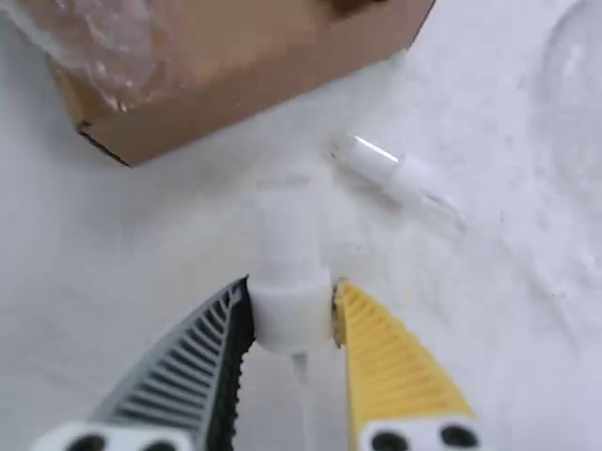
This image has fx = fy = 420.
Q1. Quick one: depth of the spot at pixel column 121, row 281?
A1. Estimated at 0.197 m.

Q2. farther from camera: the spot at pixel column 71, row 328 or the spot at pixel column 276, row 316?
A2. The more distant is the spot at pixel column 71, row 328.

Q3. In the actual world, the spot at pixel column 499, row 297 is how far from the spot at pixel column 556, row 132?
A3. 0.092 m

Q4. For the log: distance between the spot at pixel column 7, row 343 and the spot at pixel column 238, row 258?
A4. Roughly 0.108 m.

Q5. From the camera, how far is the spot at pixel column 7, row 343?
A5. 0.189 m, roughly.

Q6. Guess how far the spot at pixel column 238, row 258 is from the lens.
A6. Somewhere near 0.202 m.

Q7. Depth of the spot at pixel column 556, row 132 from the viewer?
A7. It's 0.221 m away.

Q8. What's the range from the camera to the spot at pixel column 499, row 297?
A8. 0.206 m.

